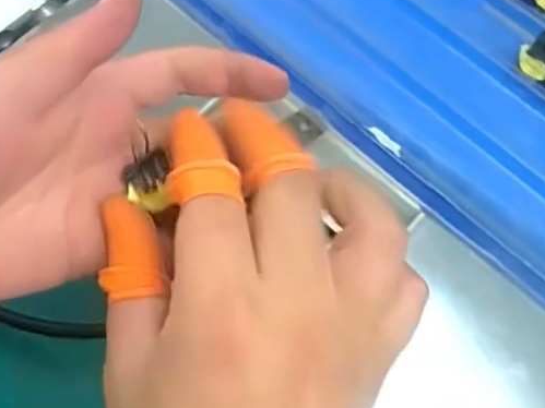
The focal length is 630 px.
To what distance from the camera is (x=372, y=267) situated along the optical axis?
0.203m

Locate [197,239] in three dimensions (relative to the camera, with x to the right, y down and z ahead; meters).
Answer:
(-0.023, 0.010, 0.191)

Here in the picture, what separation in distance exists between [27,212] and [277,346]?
4.24 inches

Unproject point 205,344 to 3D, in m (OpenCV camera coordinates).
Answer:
(-0.019, 0.038, 0.183)

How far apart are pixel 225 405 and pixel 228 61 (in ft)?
0.393

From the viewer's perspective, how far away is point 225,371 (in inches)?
7.18

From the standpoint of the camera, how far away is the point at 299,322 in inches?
7.42

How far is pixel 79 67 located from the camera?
20.1 cm

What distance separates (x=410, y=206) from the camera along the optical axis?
30.4cm

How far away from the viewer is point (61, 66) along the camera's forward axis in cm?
19.7

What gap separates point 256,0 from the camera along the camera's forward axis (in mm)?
344

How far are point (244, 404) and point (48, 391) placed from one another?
0.259 meters

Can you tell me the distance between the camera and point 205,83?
0.239m

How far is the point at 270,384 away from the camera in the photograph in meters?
0.185

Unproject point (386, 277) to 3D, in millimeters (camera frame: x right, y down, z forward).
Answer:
(34, 21, 204)
